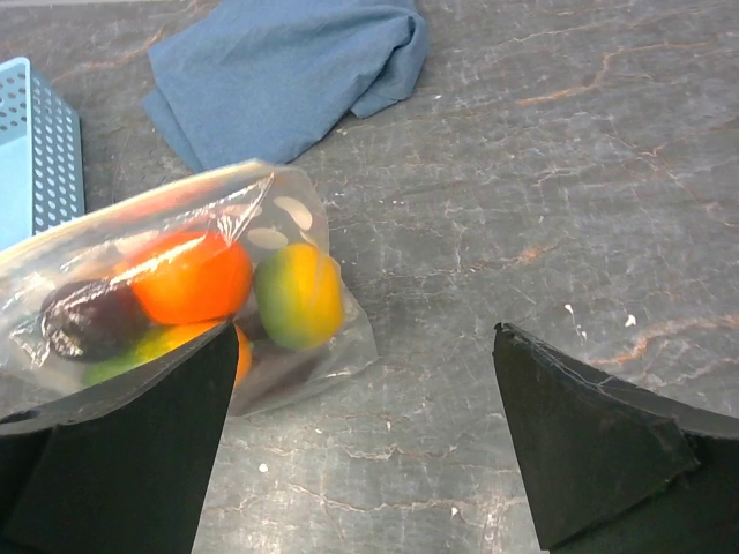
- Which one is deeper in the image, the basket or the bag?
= basket
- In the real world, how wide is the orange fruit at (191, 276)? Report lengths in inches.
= 2.7
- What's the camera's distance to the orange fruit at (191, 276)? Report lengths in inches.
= 10.4
